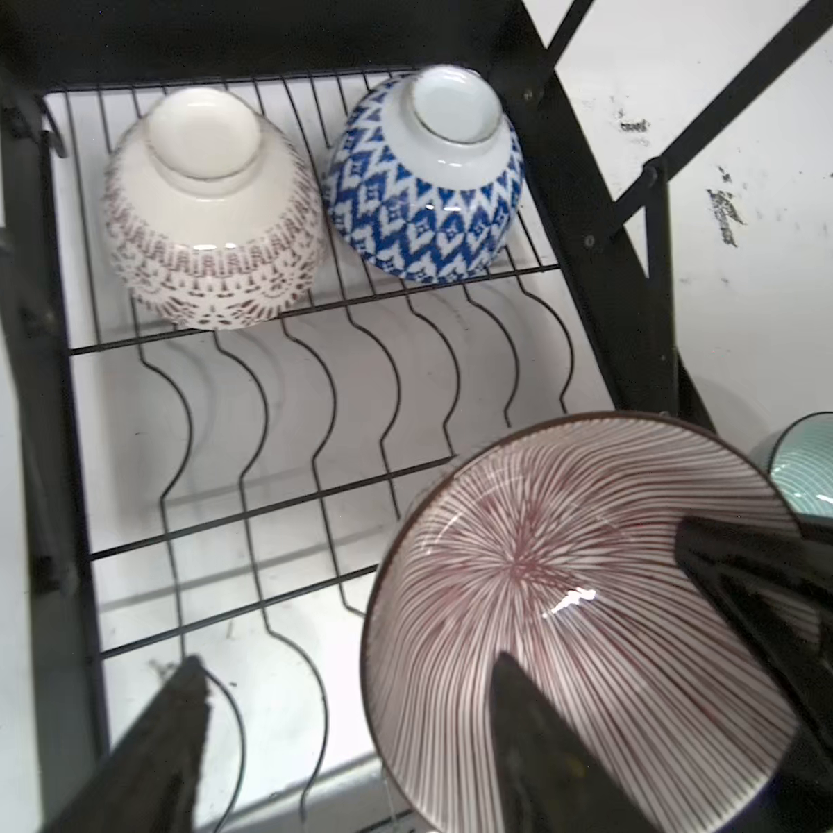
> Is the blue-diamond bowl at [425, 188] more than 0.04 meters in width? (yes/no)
yes
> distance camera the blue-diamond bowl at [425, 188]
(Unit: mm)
~227 millimeters
